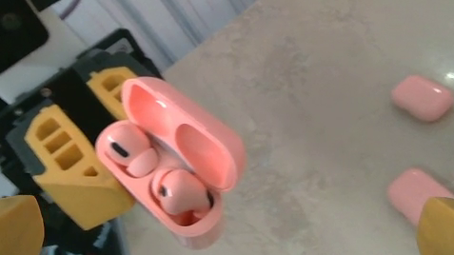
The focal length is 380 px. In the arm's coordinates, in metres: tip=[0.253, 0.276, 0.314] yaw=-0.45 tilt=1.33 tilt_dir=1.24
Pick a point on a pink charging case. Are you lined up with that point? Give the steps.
Pink charging case: pixel (191, 141)
Where the gripper would land if lowered straight down: below the picture
Error right in the picture ≈ -0.021 m
Error up in the picture ≈ 0.038 m
Picture right, in the arm's axes = (cos(yaw), sin(yaw)) = (cos(-0.45), sin(-0.45)) = (0.900, -0.435)
Picture up, in the arm's axes = (-sin(yaw), cos(yaw)) = (0.435, 0.900)
Move = error right × picture right + error up × picture up = -0.021 × (0.900, -0.435) + 0.038 × (0.435, 0.900) = (-0.002, 0.043) m
New position = tip + move = (0.253, 0.276) + (-0.002, 0.043) = (0.251, 0.319) m
Length of the move = √((-0.002)² + 0.043²) = 0.043 m
Lined up (within 0.02 m)? 0.043 ≥ 0.02, so no
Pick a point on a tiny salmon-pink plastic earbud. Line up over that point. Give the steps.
Tiny salmon-pink plastic earbud: pixel (124, 143)
Where the gripper would land if lowered straight down: below the picture
Error right in the picture ≈ -0.043 m
Error up in the picture ≈ 0.039 m
Picture right, in the arm's axes = (cos(yaw), sin(yaw)) = (cos(-0.45), sin(-0.45)) = (0.900, -0.435)
Picture up, in the arm's axes = (-sin(yaw), cos(yaw)) = (0.435, 0.900)
Move = error right × picture right + error up × picture up = -0.043 × (0.900, -0.435) + 0.039 × (0.435, 0.900) = (-0.022, 0.054) m
New position = tip + move = (0.253, 0.276) + (-0.022, 0.054) = (0.231, 0.330) m
Length of the move = √((-0.022)² + 0.054²) = 0.058 m
Lined up before moving (within 0.02 m)? 0.058 ≥ 0.02, so no
